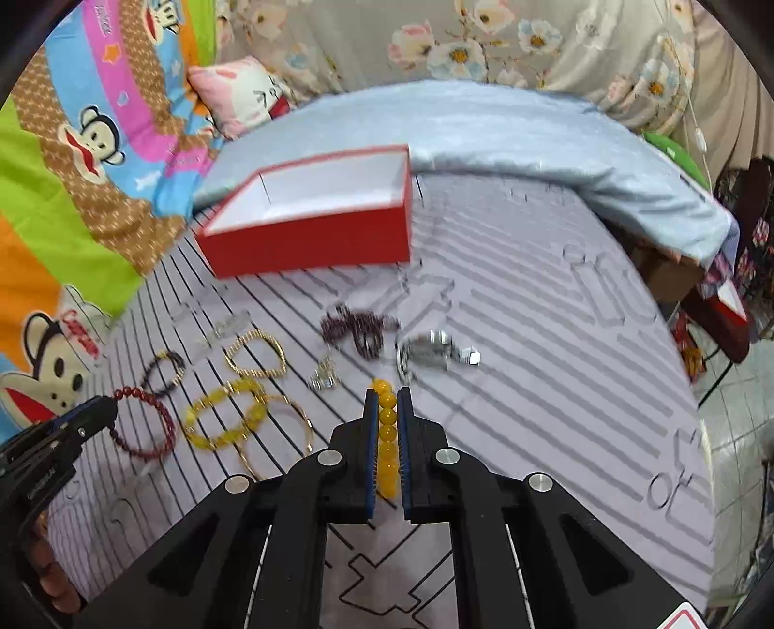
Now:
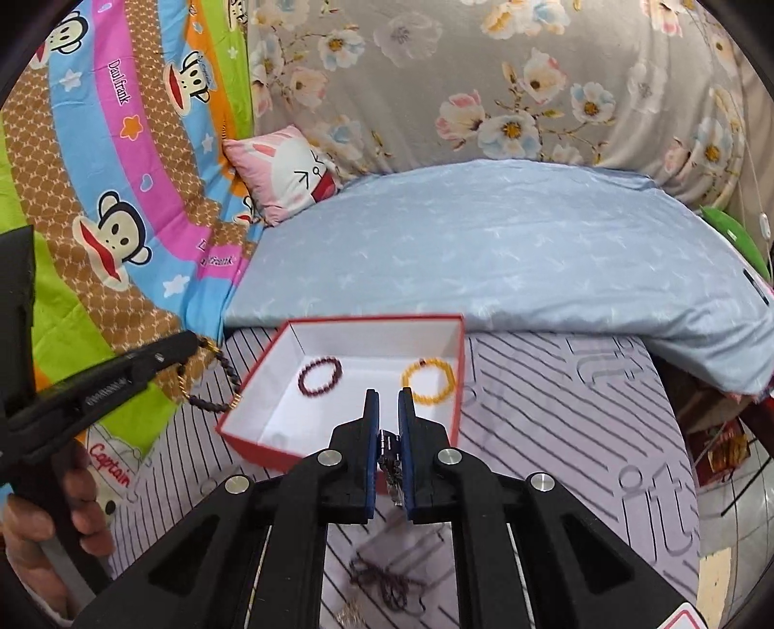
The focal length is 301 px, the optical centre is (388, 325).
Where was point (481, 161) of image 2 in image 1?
[429, 81]
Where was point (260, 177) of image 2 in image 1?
[221, 98]
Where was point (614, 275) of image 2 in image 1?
[543, 146]
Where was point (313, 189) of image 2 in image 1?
[270, 108]
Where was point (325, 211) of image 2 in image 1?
[282, 122]
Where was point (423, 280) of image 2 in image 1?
[374, 144]
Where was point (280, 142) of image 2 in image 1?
[240, 68]
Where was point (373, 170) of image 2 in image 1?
[326, 91]
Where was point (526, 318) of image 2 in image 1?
[463, 160]
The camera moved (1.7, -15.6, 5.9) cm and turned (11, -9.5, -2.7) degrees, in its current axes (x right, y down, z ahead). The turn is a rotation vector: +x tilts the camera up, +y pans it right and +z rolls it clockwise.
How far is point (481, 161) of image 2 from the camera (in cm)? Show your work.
Same point in image 1: (429, 81)
Lens distortion: too large to triangulate
Depth by eye ≈ 91.8 cm
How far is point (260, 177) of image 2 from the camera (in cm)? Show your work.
Same point in image 1: (221, 98)
Lens distortion: too large to triangulate
Depth by eye ≈ 81.5 cm
